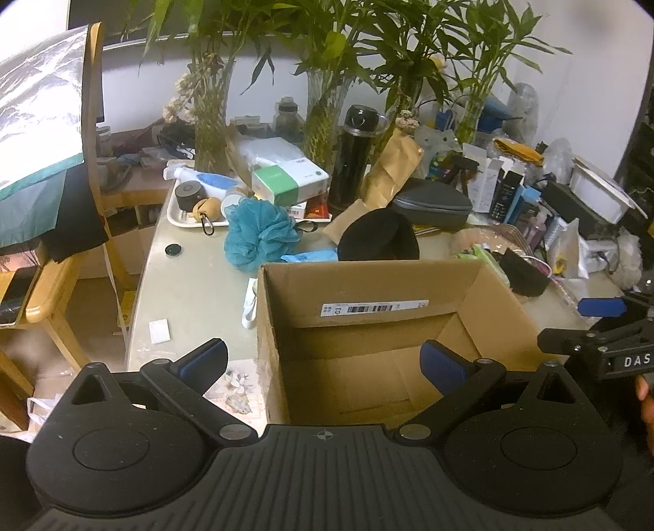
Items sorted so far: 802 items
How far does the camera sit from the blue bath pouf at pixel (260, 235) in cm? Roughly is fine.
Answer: 45 centimeters
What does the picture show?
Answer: It shows a cluttered table with an open cardboard box in front of a black gripper.
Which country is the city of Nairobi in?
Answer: Nairobi is in Kenya.
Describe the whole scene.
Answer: An open, empty-looking cardboard box sits on a pale table crowded with household items, including a blue mesh pouf and a black bottle. Leafy green stems stand in glass vases along the back, and a wooden chair is on the left. Black gripper parts fill the bottom of the view.
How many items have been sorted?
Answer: So far, 802 items have been sorted.
